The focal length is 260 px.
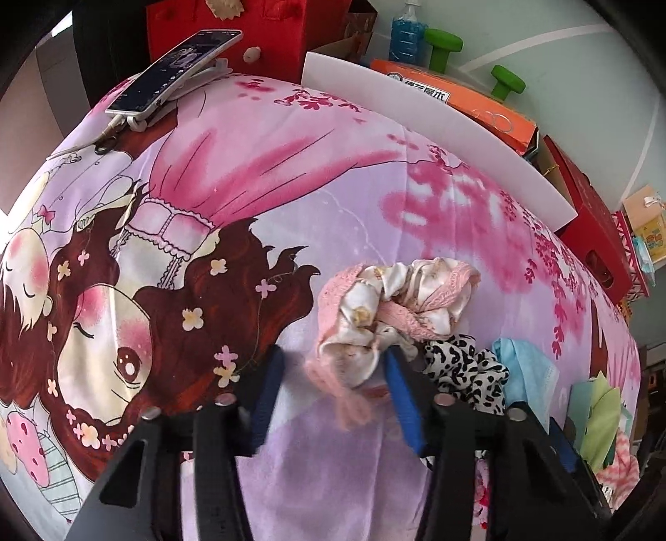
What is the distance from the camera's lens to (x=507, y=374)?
0.11 metres

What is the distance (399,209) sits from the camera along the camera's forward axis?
6.81 inches

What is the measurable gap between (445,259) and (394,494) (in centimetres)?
14.0

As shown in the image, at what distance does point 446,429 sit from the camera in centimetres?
6.1

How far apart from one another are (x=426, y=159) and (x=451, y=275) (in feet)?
0.45

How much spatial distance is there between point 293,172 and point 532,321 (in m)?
0.23

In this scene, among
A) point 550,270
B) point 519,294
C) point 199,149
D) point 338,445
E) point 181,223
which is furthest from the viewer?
point 550,270

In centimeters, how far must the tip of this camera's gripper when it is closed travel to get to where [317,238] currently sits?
6.6

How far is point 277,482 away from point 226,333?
0.08 metres

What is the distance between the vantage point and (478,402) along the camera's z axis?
0.326ft

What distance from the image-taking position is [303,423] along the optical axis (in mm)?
112

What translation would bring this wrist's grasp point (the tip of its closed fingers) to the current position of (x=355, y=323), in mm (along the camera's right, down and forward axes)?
(10, -18, -19)

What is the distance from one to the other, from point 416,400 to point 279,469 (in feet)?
0.26

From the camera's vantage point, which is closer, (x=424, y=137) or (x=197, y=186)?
(x=197, y=186)

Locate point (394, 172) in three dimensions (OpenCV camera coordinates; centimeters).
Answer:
(5.1, -9.1, 18.8)

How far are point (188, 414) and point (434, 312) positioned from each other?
122mm

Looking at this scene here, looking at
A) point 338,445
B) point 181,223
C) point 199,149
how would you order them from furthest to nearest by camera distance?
point 199,149 → point 181,223 → point 338,445

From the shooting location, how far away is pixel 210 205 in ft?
0.47

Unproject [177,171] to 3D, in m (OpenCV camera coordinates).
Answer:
(-0.110, -0.082, 0.145)

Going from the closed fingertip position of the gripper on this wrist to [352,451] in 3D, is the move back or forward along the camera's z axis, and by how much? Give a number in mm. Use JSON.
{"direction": "back", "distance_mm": 20}

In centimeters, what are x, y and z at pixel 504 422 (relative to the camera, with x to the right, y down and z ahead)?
(5.8, 4.5, 6.2)

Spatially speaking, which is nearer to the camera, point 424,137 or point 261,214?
point 261,214

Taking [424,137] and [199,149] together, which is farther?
[424,137]

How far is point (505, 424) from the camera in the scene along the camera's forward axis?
0.06m

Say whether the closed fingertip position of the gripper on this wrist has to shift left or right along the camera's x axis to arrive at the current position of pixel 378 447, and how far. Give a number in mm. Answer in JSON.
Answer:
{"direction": "right", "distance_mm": 25}

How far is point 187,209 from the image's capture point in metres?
0.14

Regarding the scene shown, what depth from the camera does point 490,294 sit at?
0.554ft
